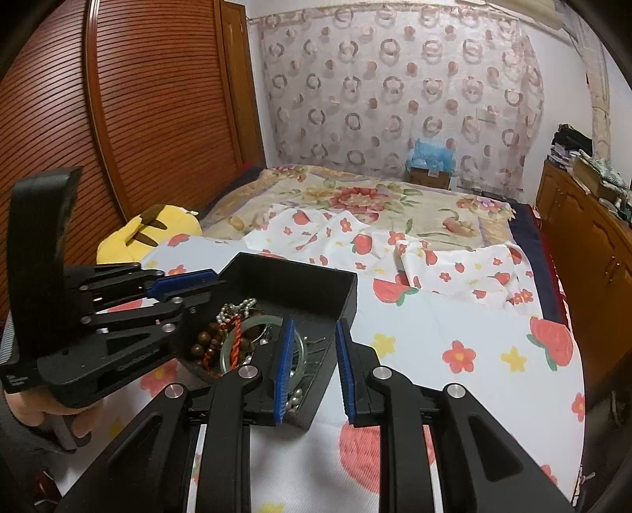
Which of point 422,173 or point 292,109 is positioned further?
point 292,109

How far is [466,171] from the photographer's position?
1.54 meters

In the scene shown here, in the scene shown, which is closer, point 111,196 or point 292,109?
point 111,196

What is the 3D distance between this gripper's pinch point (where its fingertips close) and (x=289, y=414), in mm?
61

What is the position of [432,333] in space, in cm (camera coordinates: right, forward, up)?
(11.6, 21.4, -6.6)

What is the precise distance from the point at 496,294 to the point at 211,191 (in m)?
1.23

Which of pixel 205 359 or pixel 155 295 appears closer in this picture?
pixel 155 295

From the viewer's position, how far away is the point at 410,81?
1312mm

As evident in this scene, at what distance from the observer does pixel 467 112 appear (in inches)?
49.78

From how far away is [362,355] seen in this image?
0.09 meters

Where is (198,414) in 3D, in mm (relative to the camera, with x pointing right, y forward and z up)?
(-38, 61, -48)

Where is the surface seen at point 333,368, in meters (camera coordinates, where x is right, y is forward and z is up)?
(0.016, 0.196, -0.088)

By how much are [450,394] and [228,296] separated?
0.737ft

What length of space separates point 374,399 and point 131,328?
0.12 meters

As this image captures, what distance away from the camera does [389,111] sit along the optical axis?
1.54 metres

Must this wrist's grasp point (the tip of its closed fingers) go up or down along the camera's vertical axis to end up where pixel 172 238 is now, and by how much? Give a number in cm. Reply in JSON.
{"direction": "up", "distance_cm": 9.1}

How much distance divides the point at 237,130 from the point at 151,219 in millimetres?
791

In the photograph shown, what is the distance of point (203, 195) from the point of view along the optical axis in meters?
1.05

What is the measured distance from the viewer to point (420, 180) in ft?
5.12

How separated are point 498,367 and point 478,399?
0.137ft

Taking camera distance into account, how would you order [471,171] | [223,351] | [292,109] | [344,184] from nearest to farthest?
[223,351], [344,184], [471,171], [292,109]

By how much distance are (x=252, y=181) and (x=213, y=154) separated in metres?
0.26

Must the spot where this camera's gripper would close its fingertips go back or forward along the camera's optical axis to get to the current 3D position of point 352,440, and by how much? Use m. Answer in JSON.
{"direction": "forward", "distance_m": 0.020}

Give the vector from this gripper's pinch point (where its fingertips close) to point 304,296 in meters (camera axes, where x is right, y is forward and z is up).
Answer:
(-0.012, 0.112, 0.006)

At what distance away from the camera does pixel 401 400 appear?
6.5cm

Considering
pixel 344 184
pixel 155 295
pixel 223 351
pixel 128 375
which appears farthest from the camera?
pixel 344 184

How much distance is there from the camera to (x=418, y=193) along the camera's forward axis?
1075 mm
